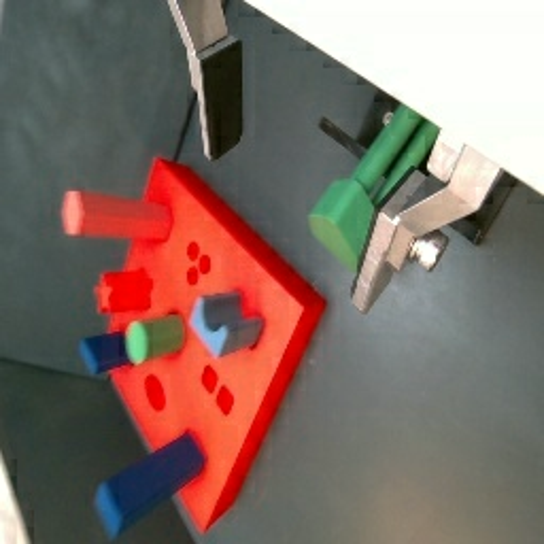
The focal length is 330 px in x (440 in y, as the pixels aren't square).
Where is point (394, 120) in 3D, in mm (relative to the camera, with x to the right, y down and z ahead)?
(82, -74, 212)

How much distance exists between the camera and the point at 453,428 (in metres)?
0.266

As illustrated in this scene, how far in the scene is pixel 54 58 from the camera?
372mm

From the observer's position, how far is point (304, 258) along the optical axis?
1.105ft

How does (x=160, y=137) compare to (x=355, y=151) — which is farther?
(x=160, y=137)

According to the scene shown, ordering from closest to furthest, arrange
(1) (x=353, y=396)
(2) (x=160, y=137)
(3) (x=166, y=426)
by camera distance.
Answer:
1. (1) (x=353, y=396)
2. (3) (x=166, y=426)
3. (2) (x=160, y=137)

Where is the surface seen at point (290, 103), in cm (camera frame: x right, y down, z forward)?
(2.5, -13.2, 34.2)

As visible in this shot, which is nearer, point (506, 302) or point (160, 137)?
point (506, 302)

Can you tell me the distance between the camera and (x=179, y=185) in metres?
0.365

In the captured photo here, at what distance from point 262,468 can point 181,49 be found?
374 mm

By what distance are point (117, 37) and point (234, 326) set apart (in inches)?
11.42

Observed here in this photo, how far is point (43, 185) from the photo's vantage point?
418 mm

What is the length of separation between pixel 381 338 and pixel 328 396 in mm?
69

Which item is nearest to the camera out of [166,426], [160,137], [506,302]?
[506,302]

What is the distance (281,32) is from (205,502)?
383 mm

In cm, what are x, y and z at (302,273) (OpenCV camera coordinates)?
(3.8, -0.1, 33.9)

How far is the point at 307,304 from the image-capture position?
29.4 centimetres

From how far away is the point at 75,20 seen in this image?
362 mm

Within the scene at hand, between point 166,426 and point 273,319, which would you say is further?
point 166,426

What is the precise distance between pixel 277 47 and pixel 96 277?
1.103 ft

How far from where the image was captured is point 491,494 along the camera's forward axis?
25.3cm

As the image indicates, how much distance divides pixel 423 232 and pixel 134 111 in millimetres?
393

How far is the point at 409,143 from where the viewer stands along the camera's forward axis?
0.801ft
